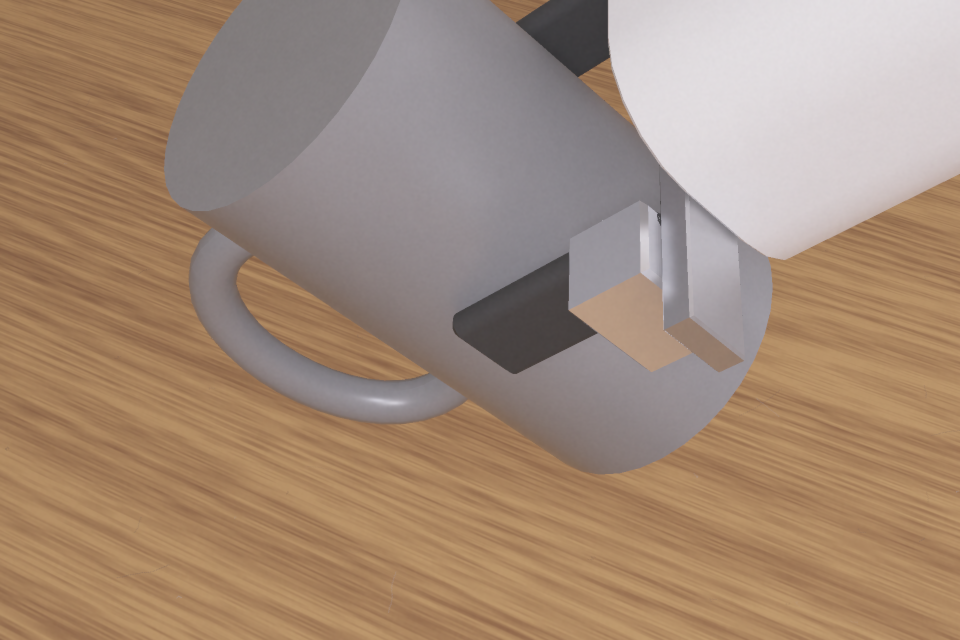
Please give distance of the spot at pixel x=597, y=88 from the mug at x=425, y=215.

0.761 meters

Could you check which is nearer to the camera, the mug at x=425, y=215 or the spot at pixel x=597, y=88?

The mug at x=425, y=215

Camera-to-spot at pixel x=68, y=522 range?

0.737 meters

